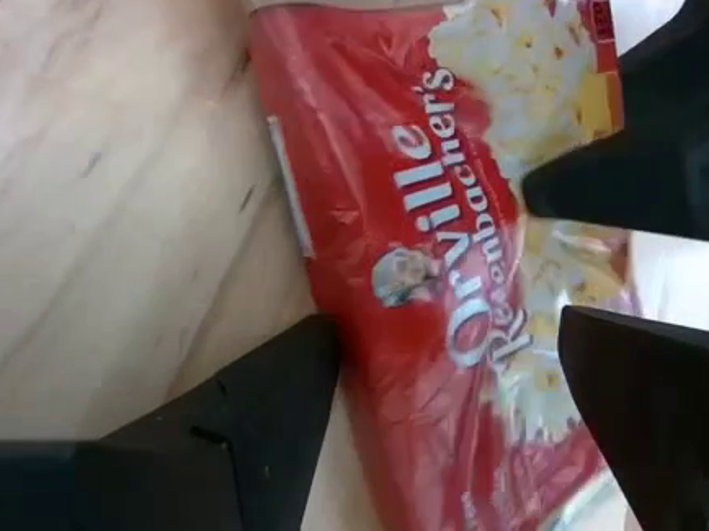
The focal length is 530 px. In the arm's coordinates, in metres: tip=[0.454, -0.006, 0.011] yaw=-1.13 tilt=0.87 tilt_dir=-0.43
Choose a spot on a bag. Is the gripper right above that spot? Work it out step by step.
Bag: at (430, 335)
Where the gripper would land: (442, 334)
Error right in the picture ≈ -0.013 m
Error up in the picture ≈ 0.000 m
Picture right, in the arm's axes = (cos(yaw), sin(yaw)) = (cos(-1.13), sin(-1.13)) = (0.427, -0.904)
Picture up, in the arm's axes = (-sin(yaw), cos(yaw)) = (0.904, 0.427)
Move = error right * picture right + error up * picture up = -0.013 * (0.427, -0.904) + 0.000 * (0.904, 0.427) = (-0.006, 0.012) m
New position = tip + move = (0.454, -0.006) + (-0.006, 0.012) = (0.448, 0.006) m
Distance to move = sqrt((-0.006)^2 + 0.012^2) = 0.013 m
Lined up (within 0.02 m)? 0.013 < 0.02, so yes
